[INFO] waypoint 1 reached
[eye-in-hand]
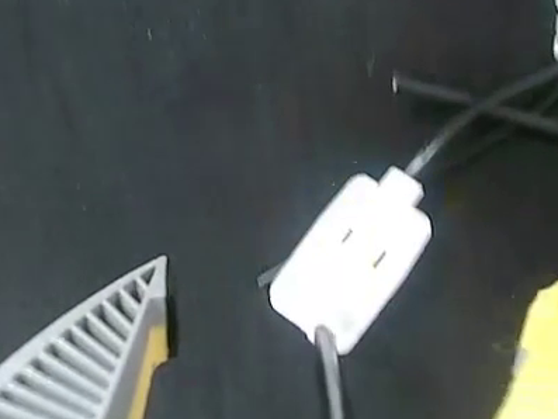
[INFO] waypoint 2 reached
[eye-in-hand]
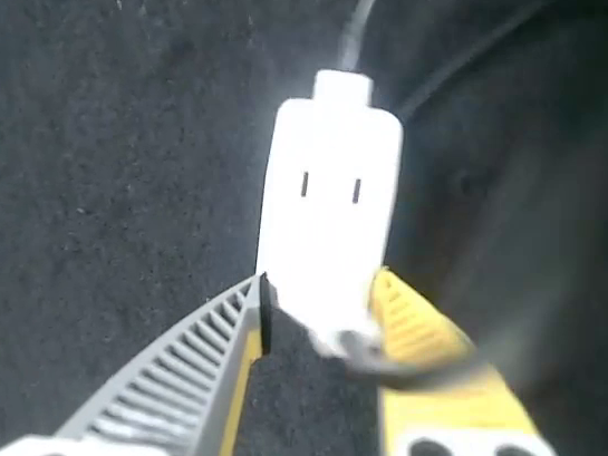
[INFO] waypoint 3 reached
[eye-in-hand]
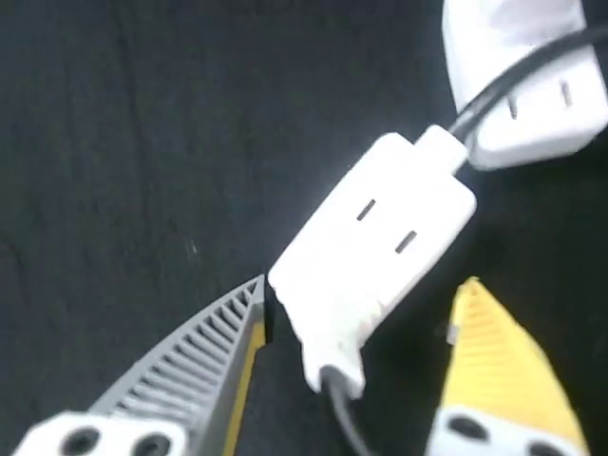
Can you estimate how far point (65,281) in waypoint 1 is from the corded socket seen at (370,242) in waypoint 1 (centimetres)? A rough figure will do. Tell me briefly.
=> My estimate is 11 centimetres.
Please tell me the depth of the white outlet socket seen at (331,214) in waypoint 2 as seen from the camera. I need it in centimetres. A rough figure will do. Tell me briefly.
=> Somewhere near 11 centimetres.
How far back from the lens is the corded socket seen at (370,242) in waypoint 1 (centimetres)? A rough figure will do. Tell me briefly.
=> Approximately 20 centimetres.
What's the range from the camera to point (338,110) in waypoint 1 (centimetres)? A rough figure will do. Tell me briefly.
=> I'd estimate 22 centimetres.
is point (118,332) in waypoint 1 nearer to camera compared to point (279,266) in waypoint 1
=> Yes
